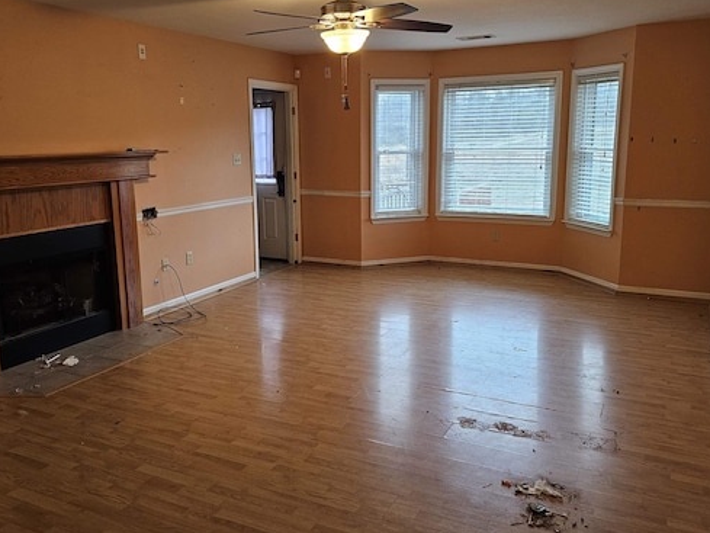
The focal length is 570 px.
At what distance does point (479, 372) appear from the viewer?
12.5 feet

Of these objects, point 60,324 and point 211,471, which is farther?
point 60,324

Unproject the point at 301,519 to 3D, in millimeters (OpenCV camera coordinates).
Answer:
(-221, 1030, 2371)

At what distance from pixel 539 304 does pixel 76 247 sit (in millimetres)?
4038

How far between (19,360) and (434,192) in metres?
4.77

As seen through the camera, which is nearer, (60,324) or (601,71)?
(60,324)

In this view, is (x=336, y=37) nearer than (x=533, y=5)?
Yes

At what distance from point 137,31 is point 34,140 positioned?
136 centimetres

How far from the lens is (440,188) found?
6946 millimetres

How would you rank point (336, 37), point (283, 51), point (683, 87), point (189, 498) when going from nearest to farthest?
point (189, 498) → point (336, 37) → point (683, 87) → point (283, 51)

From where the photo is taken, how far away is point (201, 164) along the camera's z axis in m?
5.47

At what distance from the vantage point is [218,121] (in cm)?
561

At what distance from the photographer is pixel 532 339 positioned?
4.44 m

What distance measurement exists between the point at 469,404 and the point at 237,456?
136cm

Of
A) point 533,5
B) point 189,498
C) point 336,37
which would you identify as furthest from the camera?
point 533,5

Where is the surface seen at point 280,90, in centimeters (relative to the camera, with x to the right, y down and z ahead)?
(-88, -209, 662)

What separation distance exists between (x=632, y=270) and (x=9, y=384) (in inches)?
210

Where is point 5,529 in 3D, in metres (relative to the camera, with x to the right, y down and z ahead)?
(-1.41, 1.05, 2.32)

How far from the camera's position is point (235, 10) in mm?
4230

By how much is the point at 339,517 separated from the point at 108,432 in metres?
1.44

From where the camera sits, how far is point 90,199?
4.33m

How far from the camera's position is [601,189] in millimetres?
5803

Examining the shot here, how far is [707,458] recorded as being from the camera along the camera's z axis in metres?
2.81
